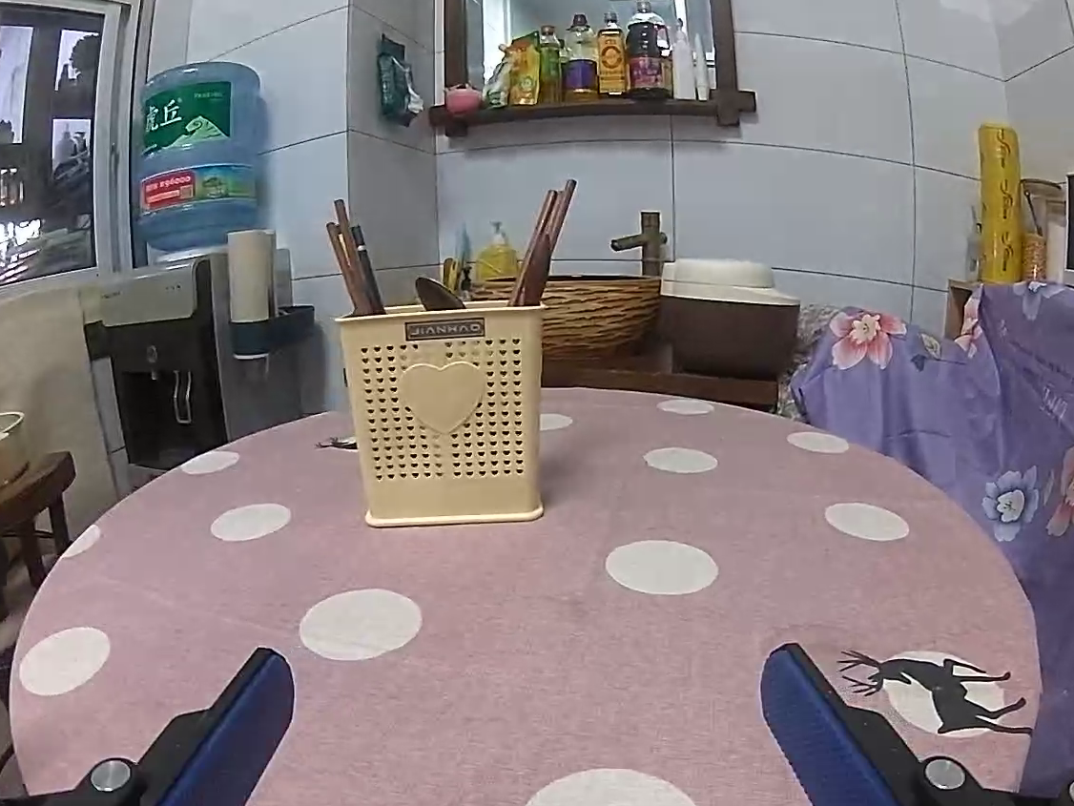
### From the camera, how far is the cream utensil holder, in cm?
39.0

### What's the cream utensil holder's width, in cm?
13.0

